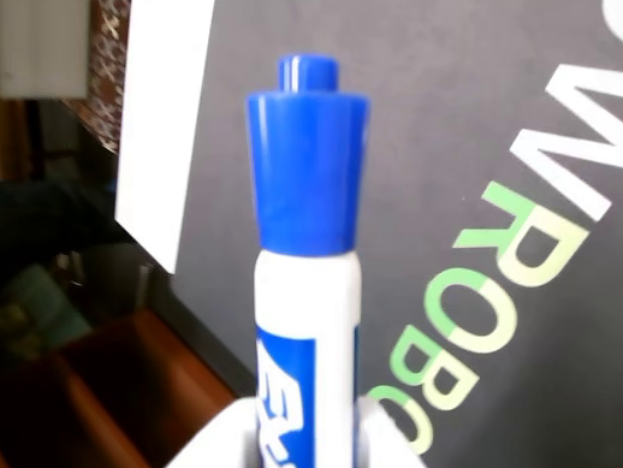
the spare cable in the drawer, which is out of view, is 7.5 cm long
What's the depth to the spot at pixel 395,80 (mm)? Digits only. 177
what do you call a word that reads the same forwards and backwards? it's called a palindrome.
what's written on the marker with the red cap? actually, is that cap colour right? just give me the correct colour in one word blue
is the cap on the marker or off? the cap is on the marker.
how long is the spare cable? 7.5 cm
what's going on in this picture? a dry-erase style marker is held upright in front of a dark surface with big white and green letters on it, with some blurry furniture off to the left.
